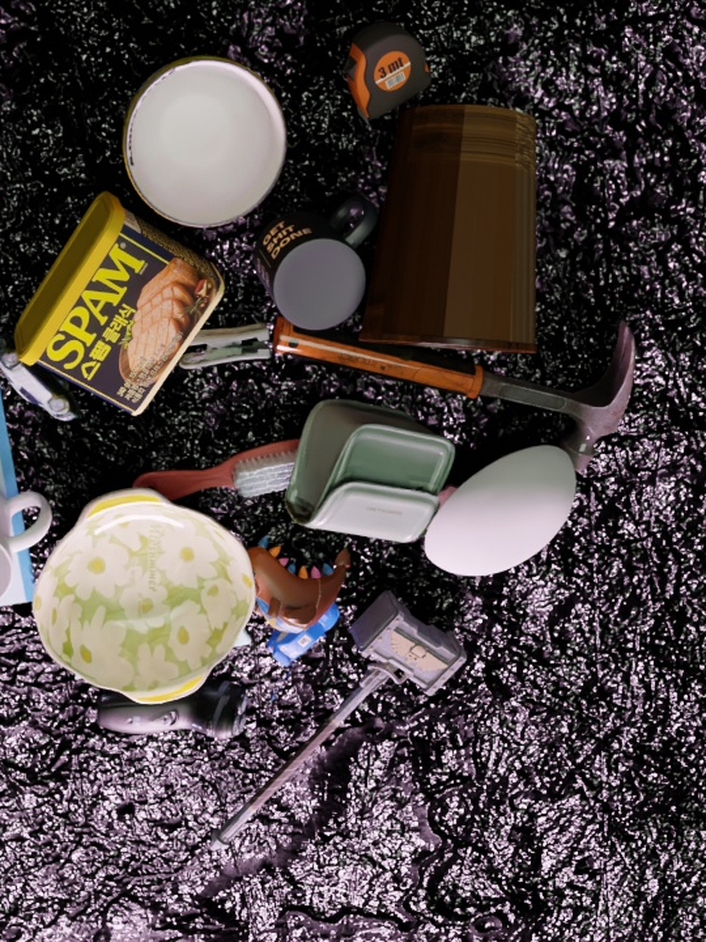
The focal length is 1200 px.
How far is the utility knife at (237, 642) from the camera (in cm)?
110.9
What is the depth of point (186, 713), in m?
1.083
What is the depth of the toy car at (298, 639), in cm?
110.1
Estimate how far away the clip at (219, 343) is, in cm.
97.3
